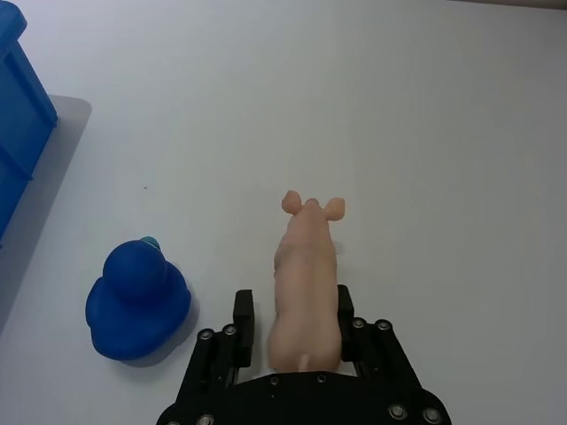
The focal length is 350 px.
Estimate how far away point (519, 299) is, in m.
0.208
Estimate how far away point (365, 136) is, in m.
0.274
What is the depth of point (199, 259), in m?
0.203
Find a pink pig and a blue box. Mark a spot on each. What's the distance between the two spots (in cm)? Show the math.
Pink pig: pixel (304, 343), depth ≈ 14.2 cm
Blue box: pixel (28, 115), depth ≈ 21.2 cm
Difference across the image ≈ 20.0 cm
Depth difference = 21.2 − 14.2 = 7.0 cm
Total distance = √(difference across the image² + depth difference²) = √(20.0² + 7.0²) = 21.2 cm
